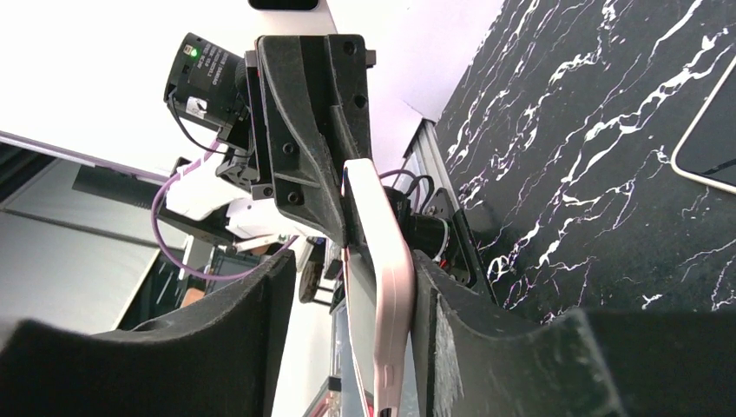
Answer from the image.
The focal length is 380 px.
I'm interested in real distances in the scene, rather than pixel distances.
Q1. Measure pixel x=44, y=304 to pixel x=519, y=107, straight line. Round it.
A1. ~325 centimeters.

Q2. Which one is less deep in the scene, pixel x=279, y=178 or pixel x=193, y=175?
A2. Pixel x=279, y=178.

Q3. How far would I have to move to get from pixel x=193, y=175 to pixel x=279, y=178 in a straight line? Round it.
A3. ~29 centimeters.

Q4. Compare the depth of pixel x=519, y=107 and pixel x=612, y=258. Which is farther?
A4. Pixel x=519, y=107.

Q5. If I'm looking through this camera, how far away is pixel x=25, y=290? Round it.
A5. ~254 centimeters.

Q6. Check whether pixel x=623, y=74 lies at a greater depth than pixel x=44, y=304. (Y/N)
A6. N.

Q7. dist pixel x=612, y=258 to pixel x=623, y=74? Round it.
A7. ~17 centimeters.

